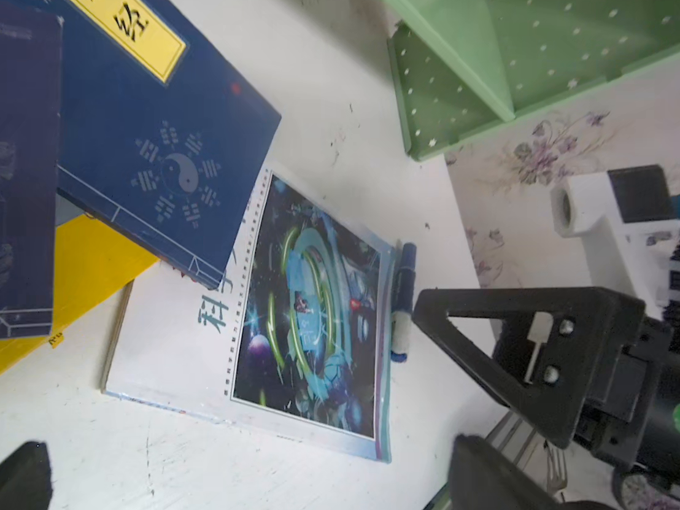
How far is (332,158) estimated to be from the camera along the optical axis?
420mm

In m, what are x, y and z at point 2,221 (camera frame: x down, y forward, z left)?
(-0.012, 0.140, 0.134)

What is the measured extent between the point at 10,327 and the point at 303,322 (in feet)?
0.70

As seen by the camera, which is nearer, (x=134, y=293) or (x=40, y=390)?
(x=40, y=390)

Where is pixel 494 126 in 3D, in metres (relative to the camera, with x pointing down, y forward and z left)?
(-0.138, 0.507, -0.168)

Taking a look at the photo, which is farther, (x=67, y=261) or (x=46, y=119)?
(x=67, y=261)

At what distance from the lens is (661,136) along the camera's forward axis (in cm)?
63.0

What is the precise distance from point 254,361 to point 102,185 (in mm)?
149

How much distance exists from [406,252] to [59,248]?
1.212 ft

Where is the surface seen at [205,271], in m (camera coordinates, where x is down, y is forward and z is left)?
(0.009, 0.233, 0.080)

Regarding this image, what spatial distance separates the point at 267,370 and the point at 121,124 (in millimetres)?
178

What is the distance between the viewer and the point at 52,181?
0.505 ft

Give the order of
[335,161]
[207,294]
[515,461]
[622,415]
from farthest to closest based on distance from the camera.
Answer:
[515,461], [335,161], [207,294], [622,415]

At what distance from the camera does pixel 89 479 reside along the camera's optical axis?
0.605 ft

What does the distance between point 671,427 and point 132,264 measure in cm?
27.0

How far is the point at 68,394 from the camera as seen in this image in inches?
7.18

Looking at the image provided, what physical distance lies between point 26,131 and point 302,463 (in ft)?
0.86

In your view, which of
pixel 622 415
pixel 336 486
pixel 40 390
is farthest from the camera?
pixel 336 486

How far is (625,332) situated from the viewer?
0.20m

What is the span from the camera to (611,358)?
0.669 feet

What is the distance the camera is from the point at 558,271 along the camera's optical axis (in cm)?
70.2

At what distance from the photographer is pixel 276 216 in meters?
0.33
